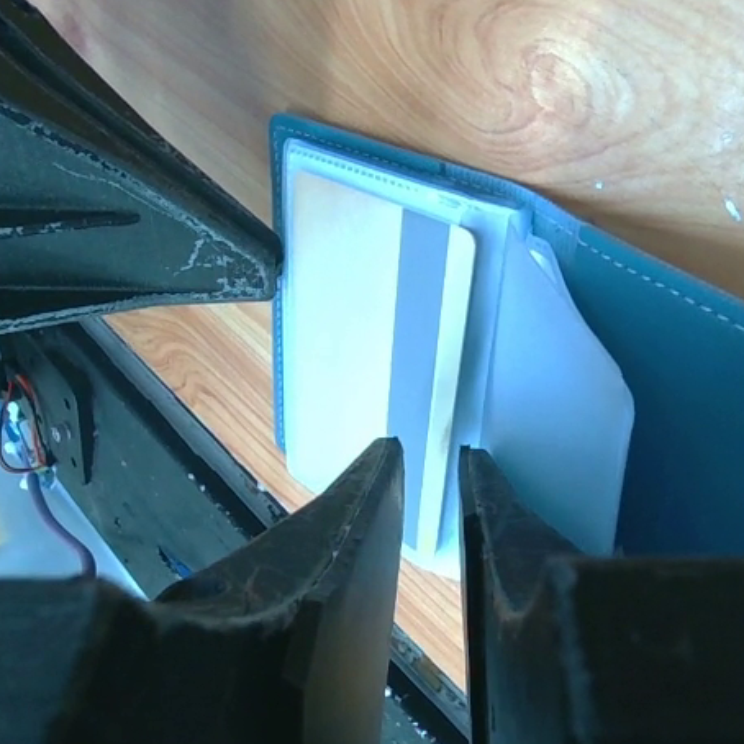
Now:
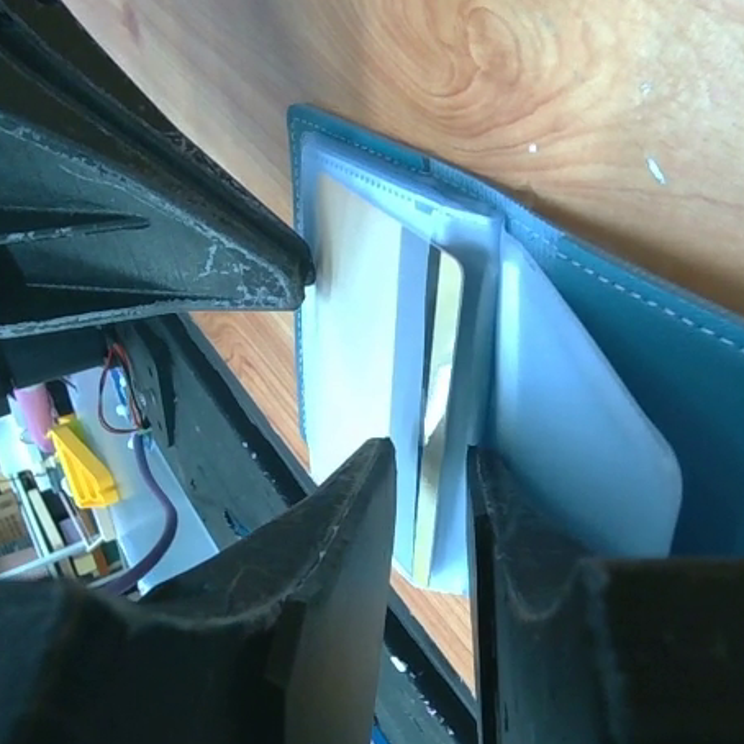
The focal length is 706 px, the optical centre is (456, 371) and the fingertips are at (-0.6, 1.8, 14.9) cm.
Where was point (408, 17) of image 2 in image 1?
[460, 56]
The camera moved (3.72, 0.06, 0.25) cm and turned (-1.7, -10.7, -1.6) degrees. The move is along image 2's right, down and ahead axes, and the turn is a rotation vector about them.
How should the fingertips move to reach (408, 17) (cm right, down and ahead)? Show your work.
Match in image 1: (460, 56)
Lens distortion: small
Without the rotation = (460, 56) rotated by (1.7, 10.7, 1.6) degrees = (604, 26)
Shift in x = 604 − 408 = 196 px
Pixels from centre = 604 − 456 = 148 px
Depth = (focal length × move right − pixels from centre × move ahead) / shift = (706 × 3.72 − 148 × 0.25) / 196 = (2626.32 − 37) / 196 = 2589.32 / 196 = 13.2 cm
Right of the camera = (x − centre x) × depth / focal length = (408 − 456) × 13.2 / 706 = -0.9 cm
Down from the camera = (y − centre y) × depth / focal length = (17 − 371) × 13.2 / 706 = -6.6 cm
Offset = (right, down, depth) − fingertips = (-0.9, -6.6, 13.2) − (-0.6, 1.8, 14.9) = (-0.3, -8.4, -1.7) cm
Would the fingertips close on that exact spot? no
